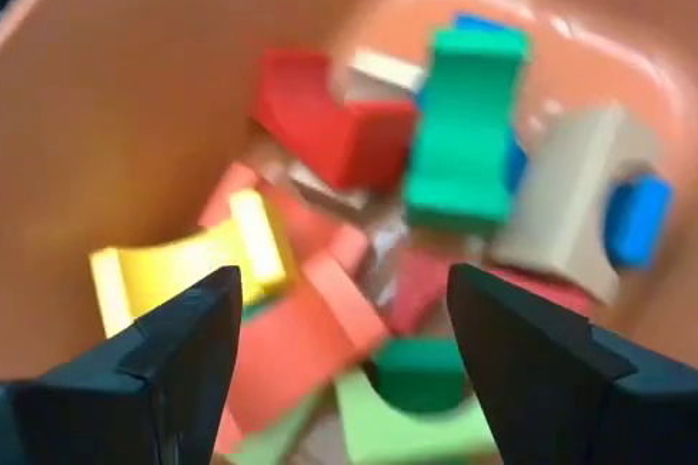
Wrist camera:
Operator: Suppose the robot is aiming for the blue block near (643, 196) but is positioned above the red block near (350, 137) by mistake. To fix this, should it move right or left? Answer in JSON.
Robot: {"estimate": "right"}
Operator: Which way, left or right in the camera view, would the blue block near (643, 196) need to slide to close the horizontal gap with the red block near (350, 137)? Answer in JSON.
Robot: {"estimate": "left"}
